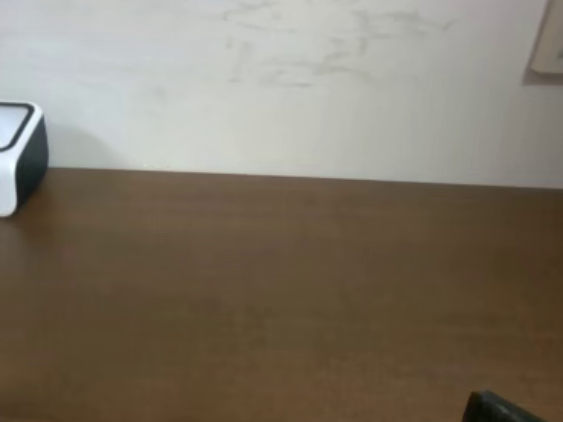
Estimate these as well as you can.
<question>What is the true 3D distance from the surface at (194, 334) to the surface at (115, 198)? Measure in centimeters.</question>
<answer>Approximately 24.7 cm.</answer>
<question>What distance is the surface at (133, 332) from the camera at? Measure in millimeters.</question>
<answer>I'd estimate 353 mm.</answer>
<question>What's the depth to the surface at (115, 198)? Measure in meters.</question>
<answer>About 0.545 m.</answer>
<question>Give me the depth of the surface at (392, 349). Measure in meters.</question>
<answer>Roughly 0.369 m.</answer>
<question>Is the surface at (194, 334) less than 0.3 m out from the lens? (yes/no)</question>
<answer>no</answer>
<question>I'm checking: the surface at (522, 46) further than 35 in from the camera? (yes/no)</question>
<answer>no</answer>
